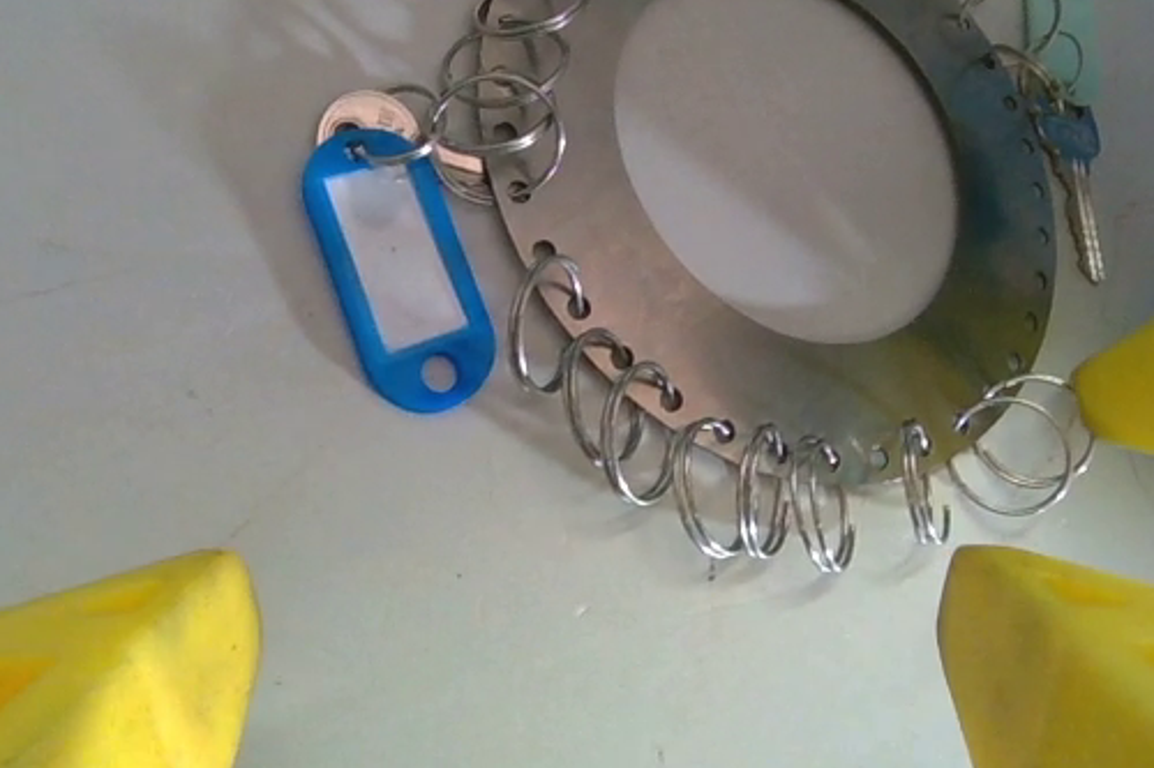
Width-wise, the blue tag at column 409, row 296 comes in at 2.1 centimeters.
Based on the photo, the length of the blue tag at column 409, row 296 is estimated at 4.8 centimeters.
The estimated depth of the blue tag at column 409, row 296 from the camera is 14.8 centimeters.
Going straight from the small key at column 1067, row 128 to the blue tag at column 409, row 296 covers 17.2 centimeters.
